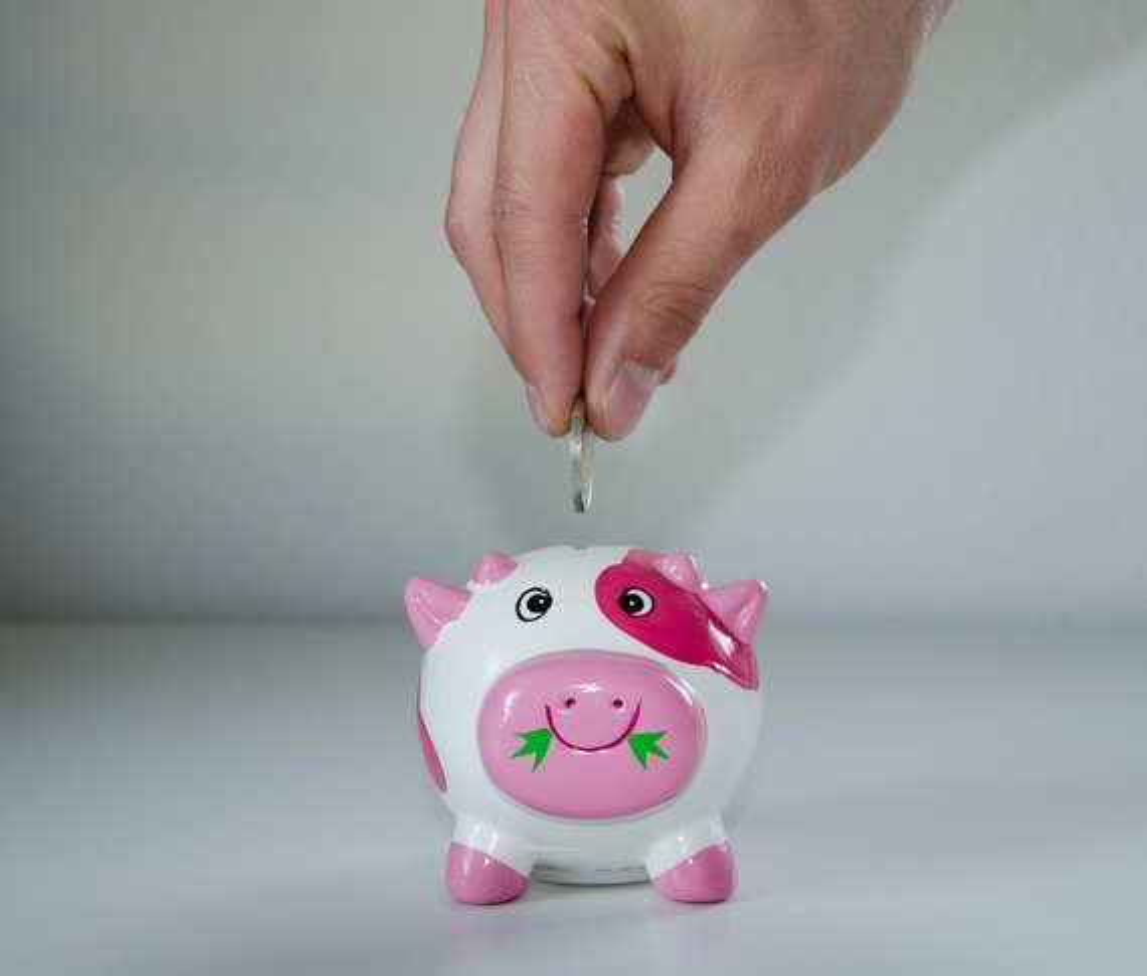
The physical width of the piggy bank at column 586, row 717 comes out to 6.9 cm.
The span of the silver coin at column 580, row 457 along its longest direction is 2.6 cm.
